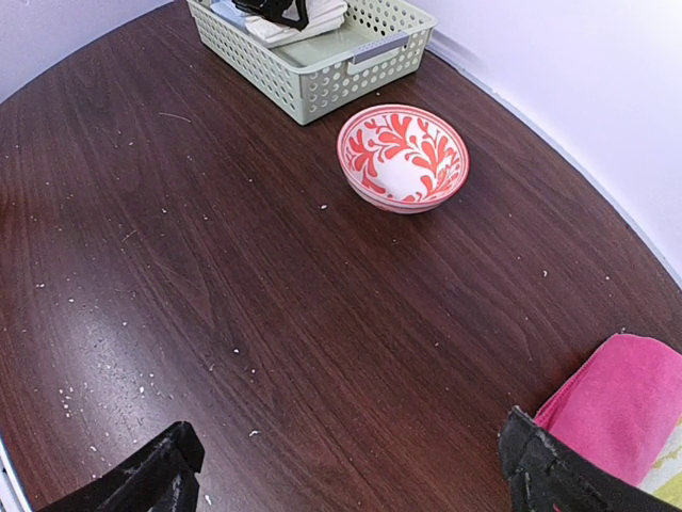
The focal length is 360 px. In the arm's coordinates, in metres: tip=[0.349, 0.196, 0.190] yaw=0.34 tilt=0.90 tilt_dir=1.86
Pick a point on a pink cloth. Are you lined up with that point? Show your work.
Pink cloth: pixel (616, 411)
Going straight down, the gripper lands at: (335, 437)
Offset right in the picture ≈ 0.206 m
Offset up in the picture ≈ -0.006 m (as if seen from straight overhead; perspective puts the point's pixel above the landing spot)
Picture right, in the arm's axes = (cos(yaw), sin(yaw)) = (cos(0.34), sin(0.34)) = (0.943, 0.333)
Picture up, in the arm's axes = (-sin(yaw), cos(yaw)) = (-0.333, 0.943)
Move = offset right * picture right + offset up * picture up = 0.206 * (0.943, 0.333) + (-0.006) * (-0.333, 0.943) = (0.196, 0.063) m
Target = tip + move = (0.349, 0.196) + (0.196, 0.063) = (0.545, 0.259) m
Length of the move = sqrt(0.196^2 + 0.063^2) = 0.206 m
Lined up (within 0.02 m)? 0.206 >= 0.02, so no
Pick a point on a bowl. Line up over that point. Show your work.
Bowl: pixel (403, 159)
Going straight down, the gripper lands at: (335, 437)
Offset right in the picture ≈ 0.064 m
Offset up in the picture ≈ 0.248 m
Picture right, in the arm's axes = (cos(yaw), sin(yaw)) = (cos(0.34), sin(0.34)) = (0.943, 0.333)
Picture up, in the arm's axes = (-sin(yaw), cos(yaw)) = (-0.333, 0.943)
Move = offset right * picture right + offset up * picture up = 0.064 * (0.943, 0.333) + 0.248 * (-0.333, 0.943) = (-0.022, 0.255) m
Target = tip + move = (0.349, 0.196) + (-0.022, 0.255) = (0.327, 0.451) m
Length of the move = sqrt((-0.022)^2 + 0.255^2) = 0.256 m
Lined up before the move (within 0.02 m)? 0.256 >= 0.02, so no
